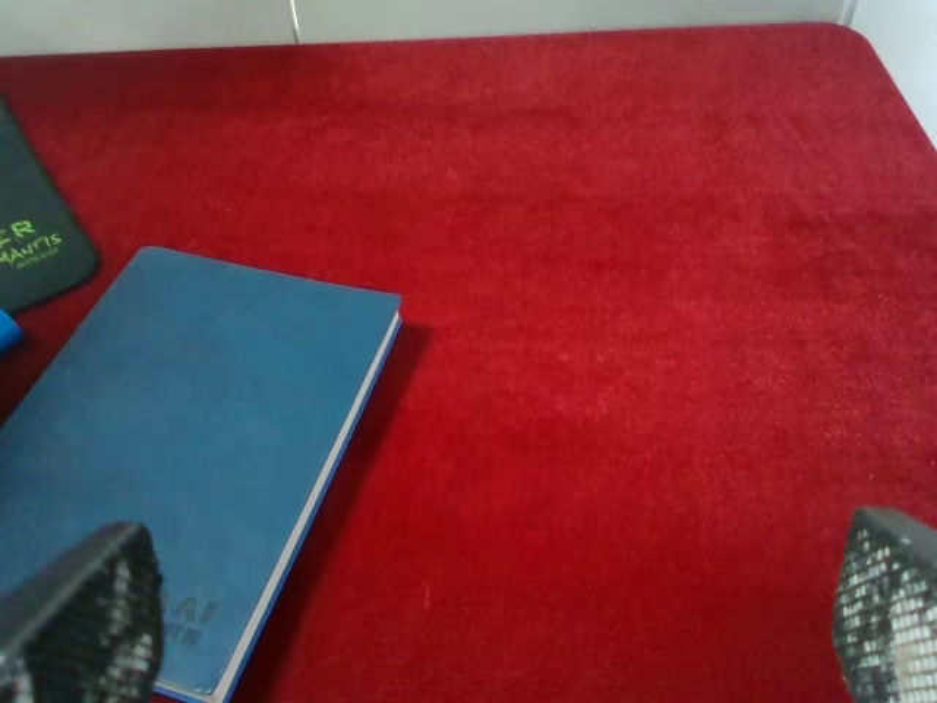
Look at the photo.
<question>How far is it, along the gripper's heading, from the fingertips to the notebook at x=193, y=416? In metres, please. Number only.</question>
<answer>0.281</answer>
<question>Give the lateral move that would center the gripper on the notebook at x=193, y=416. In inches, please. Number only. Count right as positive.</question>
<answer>-4.9</answer>
